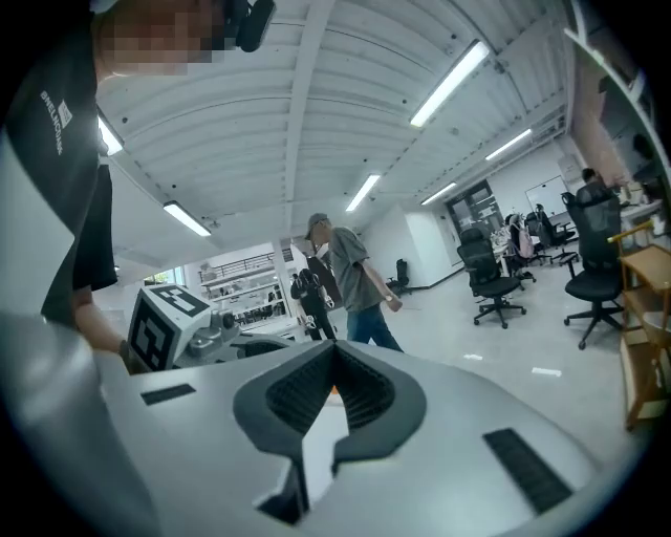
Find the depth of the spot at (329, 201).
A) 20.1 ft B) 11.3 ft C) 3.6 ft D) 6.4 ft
B
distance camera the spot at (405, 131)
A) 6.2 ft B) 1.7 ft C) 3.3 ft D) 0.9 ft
A
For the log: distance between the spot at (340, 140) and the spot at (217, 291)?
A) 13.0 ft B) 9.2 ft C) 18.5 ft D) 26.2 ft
A
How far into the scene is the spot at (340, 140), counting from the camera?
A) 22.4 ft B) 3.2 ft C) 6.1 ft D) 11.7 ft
C
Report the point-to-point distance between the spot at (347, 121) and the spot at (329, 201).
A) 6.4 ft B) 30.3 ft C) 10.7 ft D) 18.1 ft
A
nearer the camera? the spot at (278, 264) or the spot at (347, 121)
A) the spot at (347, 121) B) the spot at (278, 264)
A
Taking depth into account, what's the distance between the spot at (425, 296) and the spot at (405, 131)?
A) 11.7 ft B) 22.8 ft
A
